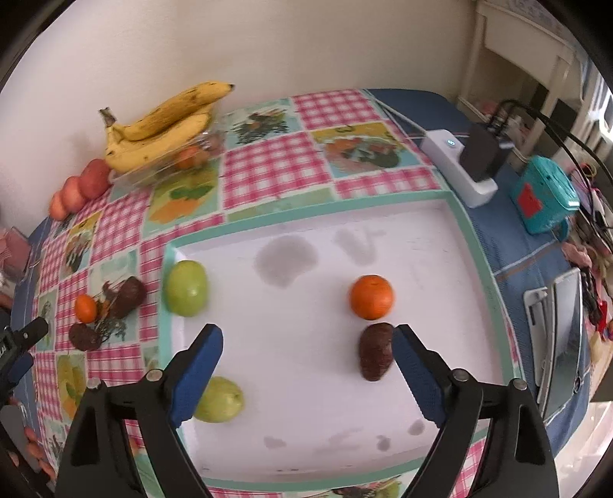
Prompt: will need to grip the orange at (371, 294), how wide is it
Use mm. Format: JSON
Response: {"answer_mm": 34}

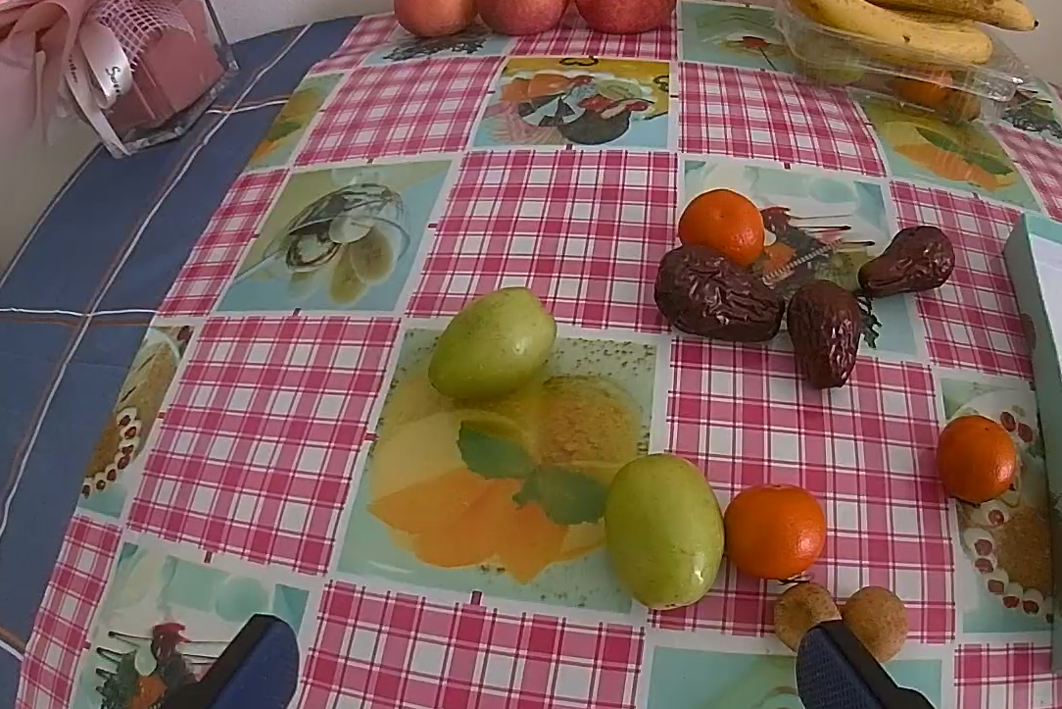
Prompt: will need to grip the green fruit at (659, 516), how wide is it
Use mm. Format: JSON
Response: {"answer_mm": 38}

